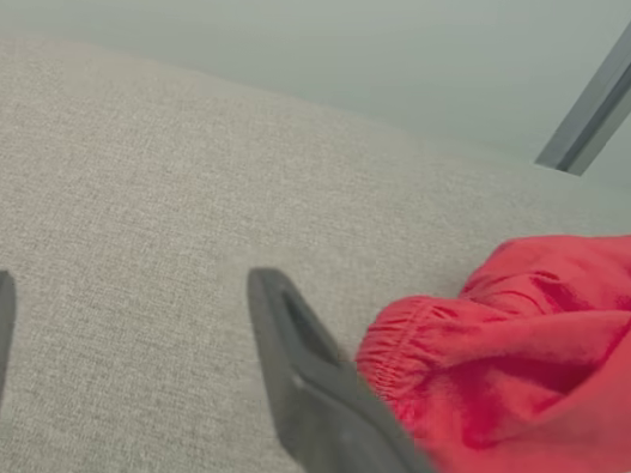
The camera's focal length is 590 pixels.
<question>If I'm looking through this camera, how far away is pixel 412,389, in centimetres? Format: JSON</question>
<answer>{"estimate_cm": 19.6}</answer>
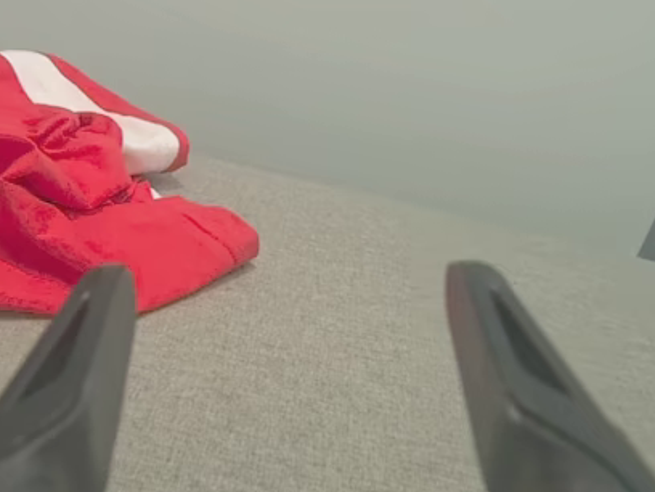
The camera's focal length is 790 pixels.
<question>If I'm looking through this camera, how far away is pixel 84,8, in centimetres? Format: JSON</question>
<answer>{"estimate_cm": 75.5}</answer>
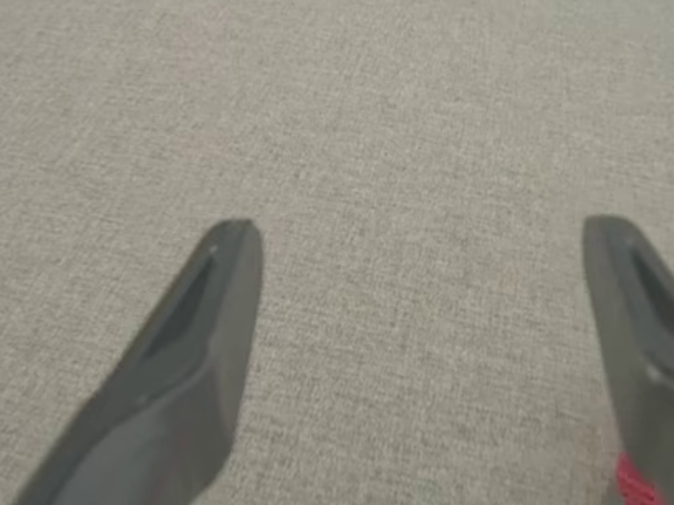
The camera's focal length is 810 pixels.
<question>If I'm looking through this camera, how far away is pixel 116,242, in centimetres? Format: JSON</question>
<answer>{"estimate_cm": 24.7}</answer>
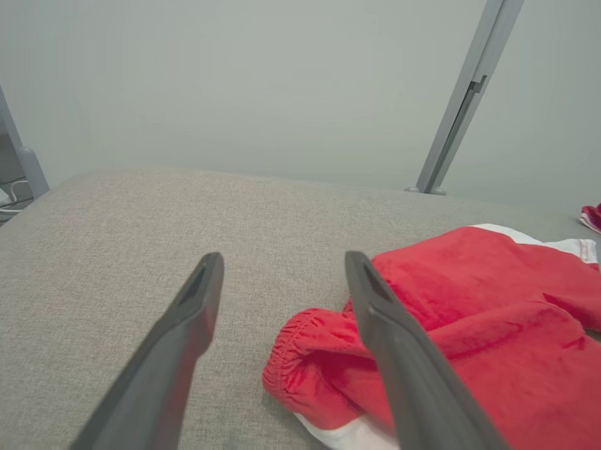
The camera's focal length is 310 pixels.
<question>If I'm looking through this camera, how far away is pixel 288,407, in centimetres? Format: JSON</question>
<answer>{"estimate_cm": 16.2}</answer>
